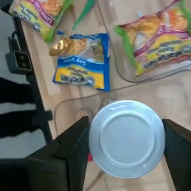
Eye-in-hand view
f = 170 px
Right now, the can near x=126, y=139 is 1.5 centimeters from the gripper tips.
